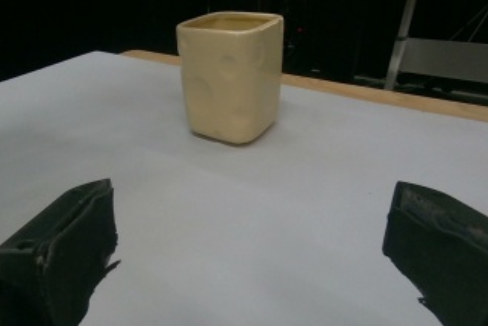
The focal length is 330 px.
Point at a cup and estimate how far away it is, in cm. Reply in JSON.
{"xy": [231, 75], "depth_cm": 28.8}
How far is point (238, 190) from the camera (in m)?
0.281
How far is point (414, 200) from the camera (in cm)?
8.0
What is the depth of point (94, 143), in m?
0.360
